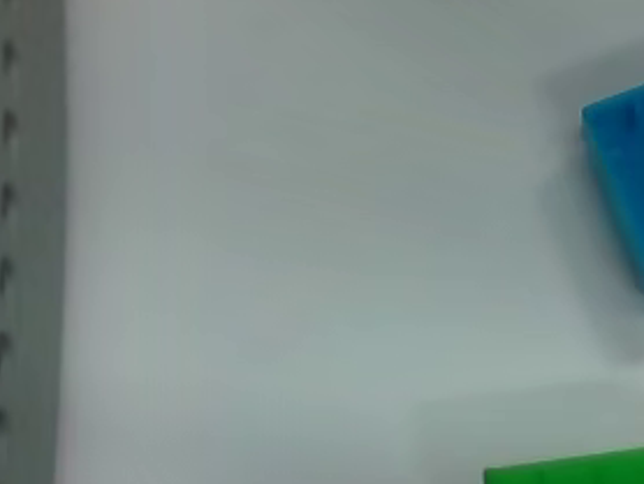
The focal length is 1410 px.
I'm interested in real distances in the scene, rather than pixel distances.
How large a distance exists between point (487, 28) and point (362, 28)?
0.79 inches

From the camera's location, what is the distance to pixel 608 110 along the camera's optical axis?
213 mm

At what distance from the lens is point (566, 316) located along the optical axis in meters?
0.22

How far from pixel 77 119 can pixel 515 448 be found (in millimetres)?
89

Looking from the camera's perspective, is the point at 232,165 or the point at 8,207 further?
the point at 232,165

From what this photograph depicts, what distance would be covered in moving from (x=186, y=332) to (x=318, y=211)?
1.11 inches

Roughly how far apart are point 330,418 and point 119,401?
33 millimetres

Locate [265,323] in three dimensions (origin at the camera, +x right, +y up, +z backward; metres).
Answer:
(-0.009, -0.013, -0.221)

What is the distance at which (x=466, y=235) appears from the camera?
0.22 metres

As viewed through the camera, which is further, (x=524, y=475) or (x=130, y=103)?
(x=130, y=103)

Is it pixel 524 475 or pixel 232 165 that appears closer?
pixel 524 475

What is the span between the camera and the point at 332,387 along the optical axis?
0.711 feet

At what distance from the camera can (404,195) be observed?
224 mm

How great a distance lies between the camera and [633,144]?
212 mm

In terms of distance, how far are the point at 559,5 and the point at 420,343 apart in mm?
59

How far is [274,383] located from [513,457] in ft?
0.13

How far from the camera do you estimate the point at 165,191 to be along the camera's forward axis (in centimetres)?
22.9

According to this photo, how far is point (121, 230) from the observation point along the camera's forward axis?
0.748 feet

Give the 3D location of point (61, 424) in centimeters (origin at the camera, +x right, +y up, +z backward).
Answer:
(-4.1, -2.9, -22.0)

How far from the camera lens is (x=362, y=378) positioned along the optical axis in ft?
0.71

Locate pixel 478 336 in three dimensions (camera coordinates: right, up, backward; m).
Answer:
(0.024, -0.015, -0.216)
